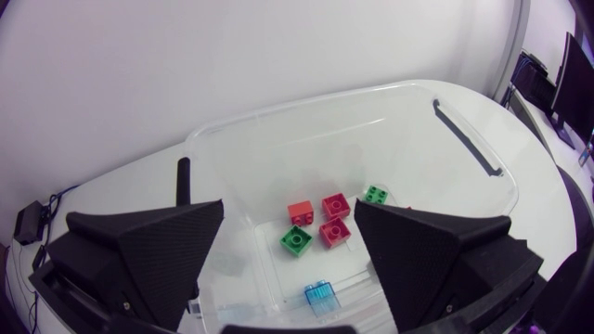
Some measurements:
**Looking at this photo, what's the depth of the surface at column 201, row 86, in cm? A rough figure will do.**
Around 38 cm

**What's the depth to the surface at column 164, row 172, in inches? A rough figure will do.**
Around 15 in

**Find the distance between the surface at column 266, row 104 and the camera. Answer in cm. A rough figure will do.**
Around 48 cm

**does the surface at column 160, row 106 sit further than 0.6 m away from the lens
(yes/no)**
No

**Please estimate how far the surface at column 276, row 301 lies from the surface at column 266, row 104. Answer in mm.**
Around 395 mm

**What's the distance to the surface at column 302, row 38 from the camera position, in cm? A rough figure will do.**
Around 39 cm

